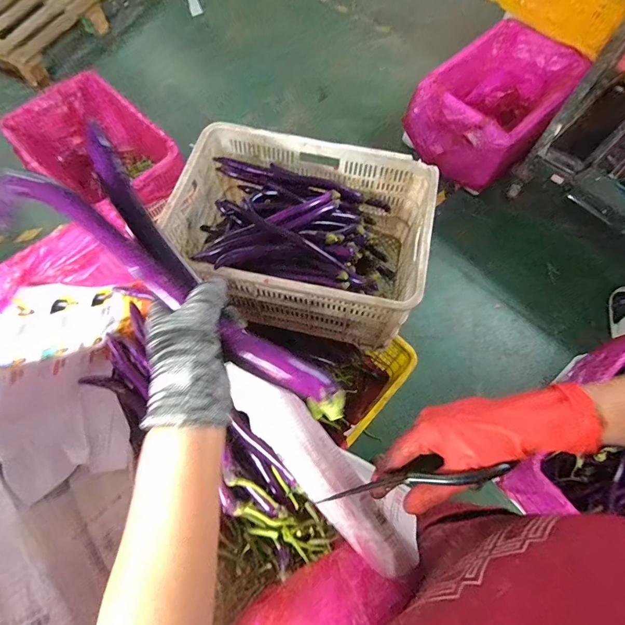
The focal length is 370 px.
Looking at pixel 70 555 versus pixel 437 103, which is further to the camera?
pixel 437 103

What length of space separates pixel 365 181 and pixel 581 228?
3.123ft

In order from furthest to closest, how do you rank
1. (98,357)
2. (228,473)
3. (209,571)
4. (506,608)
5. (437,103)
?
1. (437,103)
2. (98,357)
3. (228,473)
4. (209,571)
5. (506,608)

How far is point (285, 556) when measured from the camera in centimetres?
56.9

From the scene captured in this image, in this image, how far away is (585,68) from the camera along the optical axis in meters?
1.401

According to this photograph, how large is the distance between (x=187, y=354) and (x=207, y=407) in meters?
0.042

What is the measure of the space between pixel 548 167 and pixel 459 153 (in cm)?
32.0

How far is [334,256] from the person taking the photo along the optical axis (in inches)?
33.45

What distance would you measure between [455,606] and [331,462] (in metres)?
0.179

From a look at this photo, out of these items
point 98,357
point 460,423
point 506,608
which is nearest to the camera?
point 506,608

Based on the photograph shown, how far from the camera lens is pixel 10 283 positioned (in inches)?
19.06

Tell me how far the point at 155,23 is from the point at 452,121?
1.757 m

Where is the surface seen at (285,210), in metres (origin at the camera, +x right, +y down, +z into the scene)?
(-0.063, -0.239, 0.855)

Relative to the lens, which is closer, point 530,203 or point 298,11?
point 530,203

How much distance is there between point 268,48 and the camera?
185.2 centimetres

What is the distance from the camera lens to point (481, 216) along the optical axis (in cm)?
155.2

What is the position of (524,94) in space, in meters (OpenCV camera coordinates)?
(0.884, -0.908, 1.523)

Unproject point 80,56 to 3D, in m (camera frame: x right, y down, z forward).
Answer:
(-1.160, -1.277, 1.823)

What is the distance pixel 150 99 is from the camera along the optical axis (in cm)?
190.3

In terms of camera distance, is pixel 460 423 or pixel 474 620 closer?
pixel 474 620

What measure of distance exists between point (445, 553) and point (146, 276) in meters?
0.379

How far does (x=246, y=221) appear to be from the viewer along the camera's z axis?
0.860m

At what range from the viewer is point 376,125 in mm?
1803
